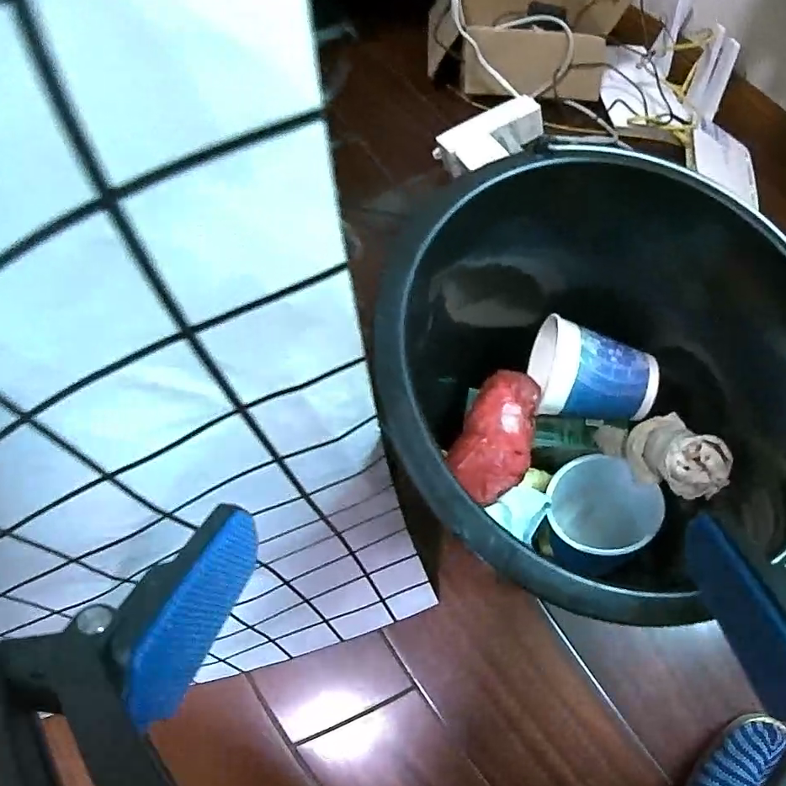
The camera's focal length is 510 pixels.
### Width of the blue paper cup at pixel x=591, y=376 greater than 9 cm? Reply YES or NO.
NO

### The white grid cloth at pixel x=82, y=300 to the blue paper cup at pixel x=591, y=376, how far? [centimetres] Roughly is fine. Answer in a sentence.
The direct distance between the white grid cloth at pixel x=82, y=300 and the blue paper cup at pixel x=591, y=376 works out to 31 cm.

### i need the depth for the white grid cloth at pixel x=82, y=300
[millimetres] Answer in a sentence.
Along the camera's viewing axis, the white grid cloth at pixel x=82, y=300 is 74 mm out.

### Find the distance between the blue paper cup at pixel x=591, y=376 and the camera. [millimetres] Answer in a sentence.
The range from the camera to the blue paper cup at pixel x=591, y=376 is 343 mm.

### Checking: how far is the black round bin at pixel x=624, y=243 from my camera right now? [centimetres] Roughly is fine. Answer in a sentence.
The camera is separated from the black round bin at pixel x=624, y=243 by 31 cm.

